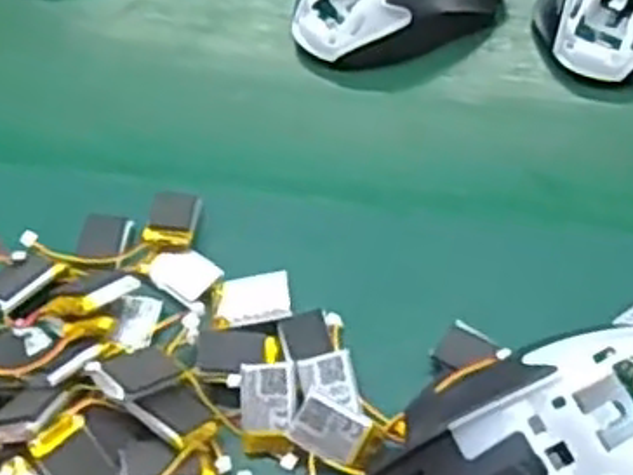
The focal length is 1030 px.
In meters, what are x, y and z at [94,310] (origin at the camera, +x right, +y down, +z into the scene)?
(-0.084, 0.027, 0.399)

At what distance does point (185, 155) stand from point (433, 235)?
119mm

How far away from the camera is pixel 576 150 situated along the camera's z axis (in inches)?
18.87

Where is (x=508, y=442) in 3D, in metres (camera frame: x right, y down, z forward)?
(0.061, 0.064, 0.325)

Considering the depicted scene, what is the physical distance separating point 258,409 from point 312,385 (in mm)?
22

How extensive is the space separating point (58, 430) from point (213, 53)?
225 millimetres

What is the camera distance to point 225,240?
1.484 ft

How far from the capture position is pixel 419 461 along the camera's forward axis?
1.139 feet

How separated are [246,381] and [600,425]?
13.1 centimetres

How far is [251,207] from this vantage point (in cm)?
46.2

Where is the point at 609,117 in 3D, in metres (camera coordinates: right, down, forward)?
(0.141, -0.058, 0.485)

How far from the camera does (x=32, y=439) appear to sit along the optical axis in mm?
366

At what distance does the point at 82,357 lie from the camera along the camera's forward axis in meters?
0.396

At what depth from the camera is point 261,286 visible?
0.417m

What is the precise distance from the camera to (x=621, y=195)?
46.2 cm

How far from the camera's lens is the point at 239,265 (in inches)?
17.66
